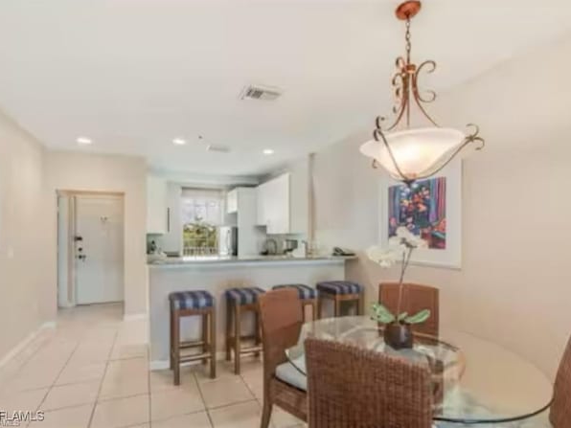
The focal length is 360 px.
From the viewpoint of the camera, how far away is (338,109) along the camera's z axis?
11.2ft

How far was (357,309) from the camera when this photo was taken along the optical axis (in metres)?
4.05

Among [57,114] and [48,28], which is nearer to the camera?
[48,28]

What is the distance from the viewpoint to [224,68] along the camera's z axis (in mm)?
2513

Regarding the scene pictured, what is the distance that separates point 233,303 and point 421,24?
278 cm

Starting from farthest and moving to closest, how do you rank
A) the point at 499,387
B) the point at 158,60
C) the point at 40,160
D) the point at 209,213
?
1. the point at 209,213
2. the point at 40,160
3. the point at 158,60
4. the point at 499,387

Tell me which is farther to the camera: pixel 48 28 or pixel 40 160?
pixel 40 160

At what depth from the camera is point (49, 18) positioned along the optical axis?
75.3 inches

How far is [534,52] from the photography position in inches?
91.7

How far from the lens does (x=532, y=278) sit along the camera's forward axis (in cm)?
234

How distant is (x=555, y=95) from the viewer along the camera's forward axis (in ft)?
7.27

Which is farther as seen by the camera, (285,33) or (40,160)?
(40,160)

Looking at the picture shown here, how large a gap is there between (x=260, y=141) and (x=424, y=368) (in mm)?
3856

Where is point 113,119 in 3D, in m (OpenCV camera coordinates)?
(-1.74, -0.96, 3.59)

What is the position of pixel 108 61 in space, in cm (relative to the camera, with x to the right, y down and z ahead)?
(-119, -103, 239)

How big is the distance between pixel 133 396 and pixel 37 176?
3.28 metres

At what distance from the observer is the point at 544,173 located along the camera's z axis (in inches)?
89.6

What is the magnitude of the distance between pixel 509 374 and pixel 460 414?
51 cm

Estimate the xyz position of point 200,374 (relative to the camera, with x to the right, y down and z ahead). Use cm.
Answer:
(-79, 151, 333)

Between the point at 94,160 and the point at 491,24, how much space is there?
5055mm

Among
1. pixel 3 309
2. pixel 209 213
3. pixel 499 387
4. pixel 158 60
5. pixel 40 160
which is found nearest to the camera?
pixel 499 387

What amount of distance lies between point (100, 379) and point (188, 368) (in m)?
0.77

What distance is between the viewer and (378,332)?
2.30 metres
